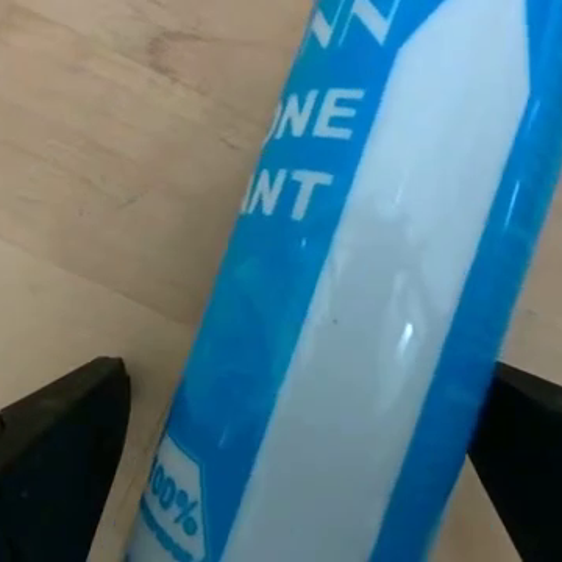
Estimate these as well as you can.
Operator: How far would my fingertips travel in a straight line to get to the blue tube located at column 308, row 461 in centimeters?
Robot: 4.6
